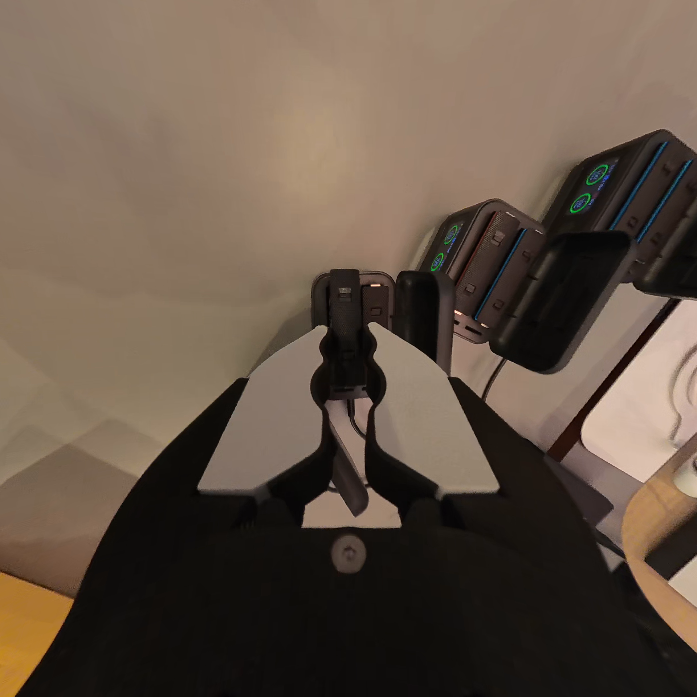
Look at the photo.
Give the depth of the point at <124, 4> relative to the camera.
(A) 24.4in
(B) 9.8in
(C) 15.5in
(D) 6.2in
D

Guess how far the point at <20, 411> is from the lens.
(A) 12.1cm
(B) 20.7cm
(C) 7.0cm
B

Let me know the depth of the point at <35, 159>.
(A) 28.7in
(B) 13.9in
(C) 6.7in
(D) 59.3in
C

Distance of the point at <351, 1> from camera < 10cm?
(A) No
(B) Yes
A

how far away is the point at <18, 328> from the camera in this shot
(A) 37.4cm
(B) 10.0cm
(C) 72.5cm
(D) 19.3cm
D

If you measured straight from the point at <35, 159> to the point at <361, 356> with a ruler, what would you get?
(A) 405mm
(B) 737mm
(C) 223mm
C

